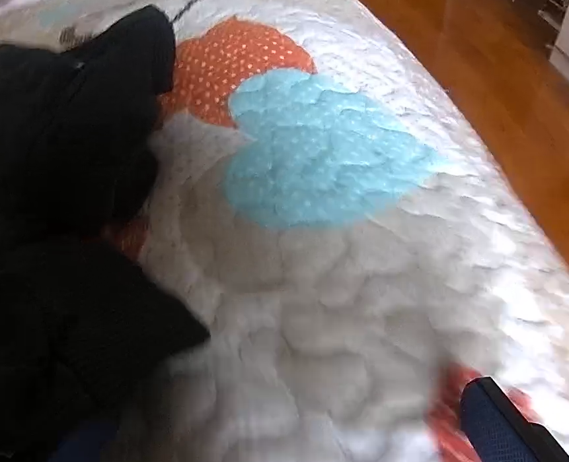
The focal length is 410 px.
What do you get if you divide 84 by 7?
It's 12.
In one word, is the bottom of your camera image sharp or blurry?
Blurry
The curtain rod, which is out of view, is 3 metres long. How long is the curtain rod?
The curtain rod is 3 metres long.
Estimate how far from the lens the wooden floor @ (544, 125) is. A rough figure will do.
Maybe 1020 mm.
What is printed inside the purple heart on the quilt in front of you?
The heart is light blue, with white dots.
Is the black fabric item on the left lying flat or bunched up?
The black fabric is bunched up in a heap.
What is the distance between the camera and the spot at pixel (496, 57)? A rough figure will do.
I'd say 1254 mm.
